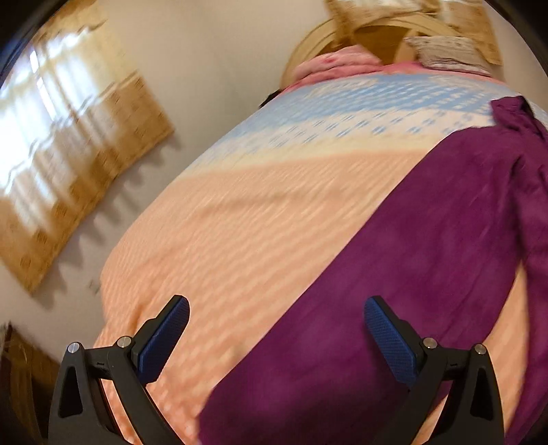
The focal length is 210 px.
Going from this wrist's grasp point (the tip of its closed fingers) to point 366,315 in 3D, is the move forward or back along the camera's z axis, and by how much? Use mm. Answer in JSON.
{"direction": "back", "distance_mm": 27}

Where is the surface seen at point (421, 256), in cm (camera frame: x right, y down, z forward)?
(10.3, 1.5, 12.3)

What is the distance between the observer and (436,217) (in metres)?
0.135

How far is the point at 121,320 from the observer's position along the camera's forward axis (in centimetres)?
21.7

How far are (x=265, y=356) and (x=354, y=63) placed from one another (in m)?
1.387

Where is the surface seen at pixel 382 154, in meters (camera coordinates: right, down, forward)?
(0.145, -0.112, 0.246)

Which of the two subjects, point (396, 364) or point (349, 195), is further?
point (349, 195)

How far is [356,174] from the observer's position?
0.780 ft

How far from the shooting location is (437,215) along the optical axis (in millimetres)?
134

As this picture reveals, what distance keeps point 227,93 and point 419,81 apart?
5.561 ft

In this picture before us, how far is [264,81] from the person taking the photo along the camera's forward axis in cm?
156.2

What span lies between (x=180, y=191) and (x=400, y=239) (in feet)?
1.551

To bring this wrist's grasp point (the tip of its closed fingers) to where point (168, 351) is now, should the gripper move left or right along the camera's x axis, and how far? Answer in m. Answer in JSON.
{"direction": "left", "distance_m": 0.049}

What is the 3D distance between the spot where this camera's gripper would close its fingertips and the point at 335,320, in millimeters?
43

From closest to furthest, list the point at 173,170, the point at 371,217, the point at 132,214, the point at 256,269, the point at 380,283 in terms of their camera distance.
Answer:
the point at 380,283 < the point at 371,217 < the point at 256,269 < the point at 132,214 < the point at 173,170

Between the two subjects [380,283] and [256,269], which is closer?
[380,283]

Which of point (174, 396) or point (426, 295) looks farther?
point (174, 396)

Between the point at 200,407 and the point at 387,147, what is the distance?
14.59 inches

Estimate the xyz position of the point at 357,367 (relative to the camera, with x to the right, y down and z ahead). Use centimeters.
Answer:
(4.7, 7.5, 9.8)

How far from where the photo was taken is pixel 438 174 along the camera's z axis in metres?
0.158

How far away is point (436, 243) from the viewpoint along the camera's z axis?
12.2cm

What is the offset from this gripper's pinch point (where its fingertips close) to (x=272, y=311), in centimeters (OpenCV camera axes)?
(-0.3, 2.4, 2.6)

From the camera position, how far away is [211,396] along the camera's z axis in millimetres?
121

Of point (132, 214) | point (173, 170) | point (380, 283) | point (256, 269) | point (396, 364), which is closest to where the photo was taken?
point (396, 364)

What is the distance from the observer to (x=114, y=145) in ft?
2.949

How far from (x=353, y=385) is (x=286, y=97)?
3.803ft

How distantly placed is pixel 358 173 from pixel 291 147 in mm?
182
